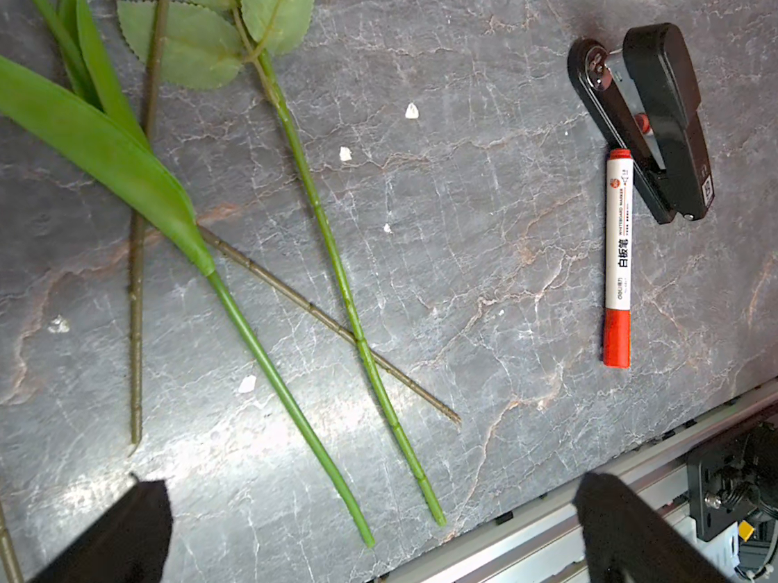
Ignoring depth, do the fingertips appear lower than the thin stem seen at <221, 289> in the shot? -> yes
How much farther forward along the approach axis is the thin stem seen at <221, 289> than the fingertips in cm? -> 11.4
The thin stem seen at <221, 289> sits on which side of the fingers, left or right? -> left
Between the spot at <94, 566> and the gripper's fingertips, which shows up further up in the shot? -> the gripper's fingertips
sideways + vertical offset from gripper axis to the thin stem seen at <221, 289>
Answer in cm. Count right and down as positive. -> -6.8, 2.6
